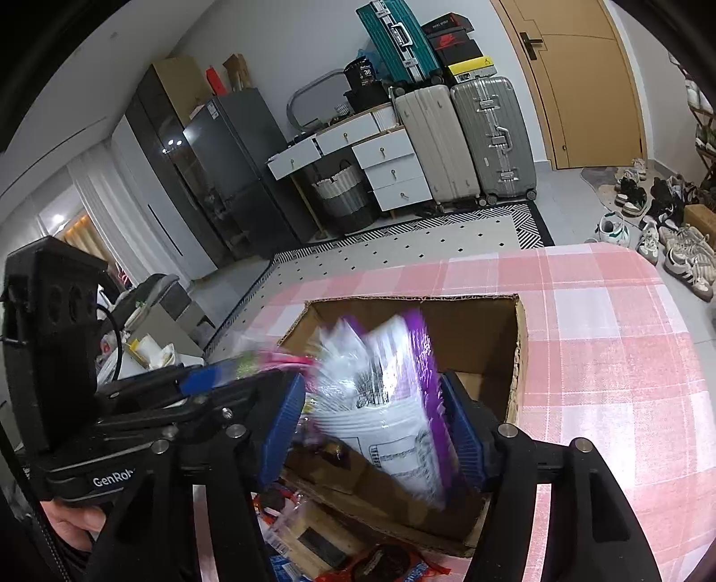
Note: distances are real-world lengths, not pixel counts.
measured distance the spot at column 496, row 242 to the spot at column 280, row 223: 1.75 m.
measured distance the spot at column 430, row 475 to the spot at column 180, row 268: 4.14 m.
measured distance the spot at column 200, row 284 to the spot at column 277, row 118: 2.38 m.
estimated depth of the spot at column 200, row 284: 3.23 m.
less depth (the spot at column 430, row 475 vs the spot at column 496, row 242): The spot at column 430, row 475.
the spot at column 280, row 223 depth estimate: 2.20 m.
the spot at column 180, row 268 vs the spot at column 277, row 118 nearer: The spot at column 277, row 118.
the spot at column 418, row 353 z-depth: 0.11 m.
